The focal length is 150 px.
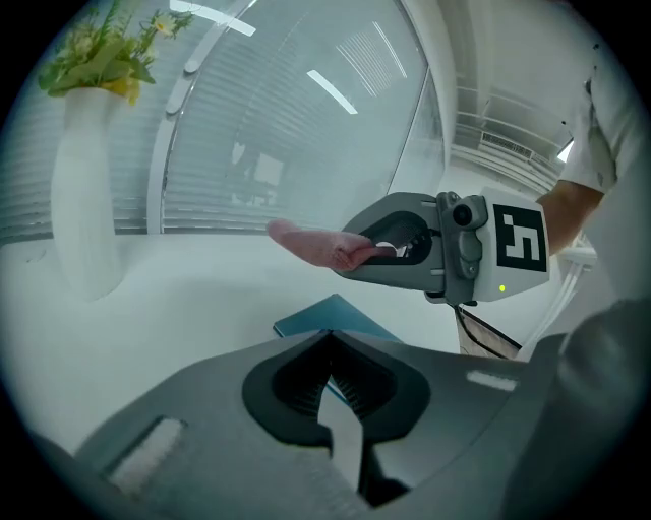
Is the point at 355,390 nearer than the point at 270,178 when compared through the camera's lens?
Yes

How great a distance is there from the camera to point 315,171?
1.684ft

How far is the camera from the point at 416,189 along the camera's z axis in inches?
57.11

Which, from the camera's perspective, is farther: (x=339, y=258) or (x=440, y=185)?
(x=440, y=185)

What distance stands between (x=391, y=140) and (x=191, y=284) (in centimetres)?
107.8

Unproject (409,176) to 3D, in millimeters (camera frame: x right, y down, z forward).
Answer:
(712, -697, 1146)

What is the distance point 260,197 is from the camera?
425 mm

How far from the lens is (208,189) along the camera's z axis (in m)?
0.310

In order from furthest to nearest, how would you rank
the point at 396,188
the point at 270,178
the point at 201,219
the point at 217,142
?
the point at 396,188 > the point at 270,178 > the point at 201,219 > the point at 217,142

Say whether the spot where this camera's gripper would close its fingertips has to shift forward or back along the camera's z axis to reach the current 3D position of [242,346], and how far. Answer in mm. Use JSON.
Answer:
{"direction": "forward", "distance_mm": 38}

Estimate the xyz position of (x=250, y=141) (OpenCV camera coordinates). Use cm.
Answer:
(-19.8, -30.1, 32.2)

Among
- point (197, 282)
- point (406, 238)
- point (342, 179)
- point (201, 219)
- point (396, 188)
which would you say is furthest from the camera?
point (396, 188)

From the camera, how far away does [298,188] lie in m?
0.502

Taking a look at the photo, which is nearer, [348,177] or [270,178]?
[270,178]

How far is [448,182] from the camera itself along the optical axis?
7.900 ft

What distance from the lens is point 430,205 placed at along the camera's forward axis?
0.421 feet

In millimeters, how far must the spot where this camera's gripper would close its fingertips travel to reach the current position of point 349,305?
184

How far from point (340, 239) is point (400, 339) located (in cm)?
25.0

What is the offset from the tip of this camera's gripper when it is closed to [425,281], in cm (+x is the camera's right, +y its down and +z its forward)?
(7.8, -3.2, 1.0)

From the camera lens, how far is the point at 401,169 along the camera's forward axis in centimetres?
96.4

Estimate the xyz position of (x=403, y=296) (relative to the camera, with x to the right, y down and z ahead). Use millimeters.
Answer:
(230, 118, 427)

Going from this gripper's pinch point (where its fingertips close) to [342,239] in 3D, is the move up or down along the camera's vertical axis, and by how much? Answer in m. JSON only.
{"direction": "up", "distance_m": 0.066}

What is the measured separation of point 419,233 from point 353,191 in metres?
0.651

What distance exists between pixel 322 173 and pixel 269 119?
26.8cm

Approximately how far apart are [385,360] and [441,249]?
0.112 meters

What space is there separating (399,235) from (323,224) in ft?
1.804

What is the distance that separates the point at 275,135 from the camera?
355 millimetres
